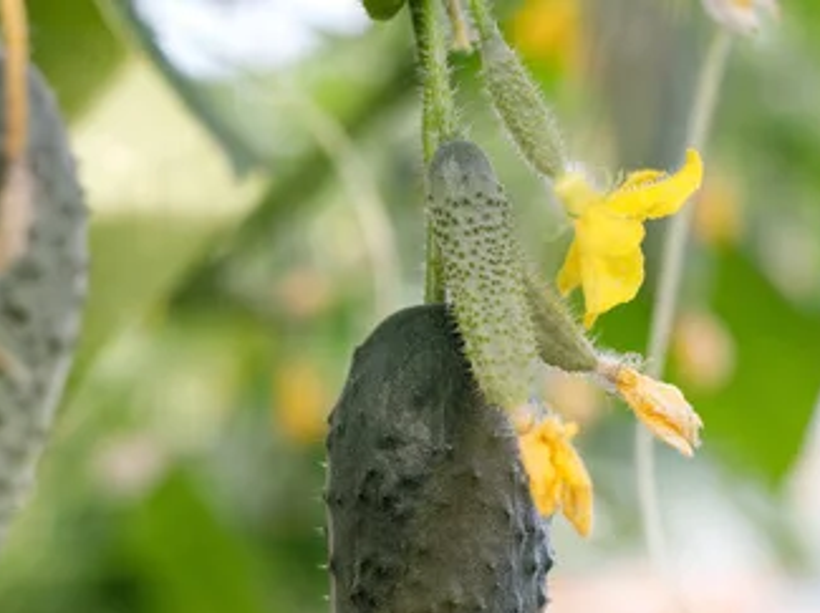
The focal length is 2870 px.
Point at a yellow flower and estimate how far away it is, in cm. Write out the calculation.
Position in the image: (616, 230)
Endpoints: (566, 293), (687, 152)
Size in pixels = sqrt((687 - 566)^2 + (293 - 152)^2) = 186 px
True size ≈ 3.0 cm
Depth = focal length * true size / size in pixels = 2870 * 3.0 / 186 = 46.3 cm
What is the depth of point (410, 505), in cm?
48.2
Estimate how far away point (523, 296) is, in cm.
46.0
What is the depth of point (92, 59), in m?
0.69
